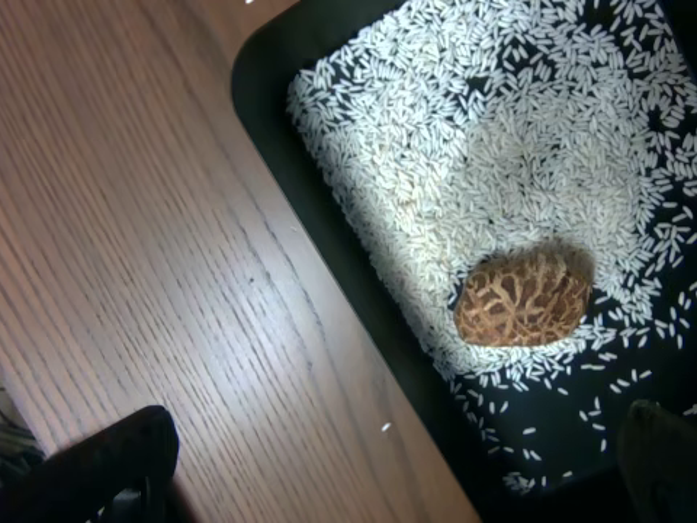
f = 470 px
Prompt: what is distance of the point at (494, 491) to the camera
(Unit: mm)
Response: 243

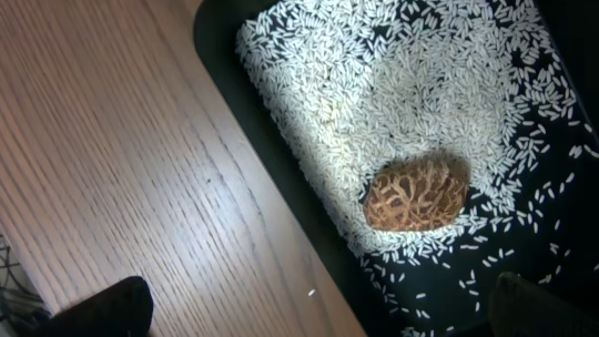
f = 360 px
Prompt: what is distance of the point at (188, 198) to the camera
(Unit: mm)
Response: 250

